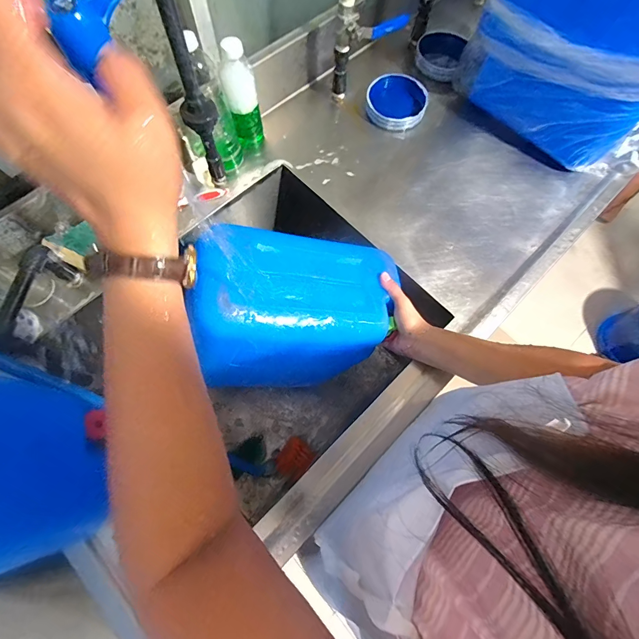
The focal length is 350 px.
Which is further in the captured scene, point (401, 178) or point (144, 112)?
point (401, 178)

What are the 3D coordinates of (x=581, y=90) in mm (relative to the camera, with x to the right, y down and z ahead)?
(419, -365, 559)

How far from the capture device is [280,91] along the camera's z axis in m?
0.707

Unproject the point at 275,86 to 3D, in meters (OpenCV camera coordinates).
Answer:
(-0.088, -0.464, 0.697)

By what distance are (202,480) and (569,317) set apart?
195.9 centimetres

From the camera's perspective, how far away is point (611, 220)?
1.634 m

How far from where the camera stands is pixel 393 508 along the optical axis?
231 mm

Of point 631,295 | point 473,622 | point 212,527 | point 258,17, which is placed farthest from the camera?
point 631,295

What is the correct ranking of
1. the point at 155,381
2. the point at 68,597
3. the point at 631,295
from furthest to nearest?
1. the point at 631,295
2. the point at 68,597
3. the point at 155,381

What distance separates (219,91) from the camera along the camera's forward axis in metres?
0.566

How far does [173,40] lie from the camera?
0.420 meters

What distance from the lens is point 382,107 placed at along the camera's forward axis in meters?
0.684

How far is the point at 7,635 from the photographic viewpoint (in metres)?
0.444

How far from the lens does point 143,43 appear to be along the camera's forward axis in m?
0.586

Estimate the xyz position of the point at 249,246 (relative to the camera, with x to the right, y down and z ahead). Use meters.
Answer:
(-0.097, -0.100, 0.480)

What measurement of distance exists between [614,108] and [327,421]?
78.9 cm

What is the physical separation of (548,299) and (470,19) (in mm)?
1325

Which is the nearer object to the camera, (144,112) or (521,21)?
(144,112)

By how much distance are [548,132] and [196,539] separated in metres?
0.807

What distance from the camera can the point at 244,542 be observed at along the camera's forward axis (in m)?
0.239

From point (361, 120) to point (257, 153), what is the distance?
224mm

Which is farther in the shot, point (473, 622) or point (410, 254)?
point (410, 254)

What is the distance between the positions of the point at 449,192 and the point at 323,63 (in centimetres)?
37.1
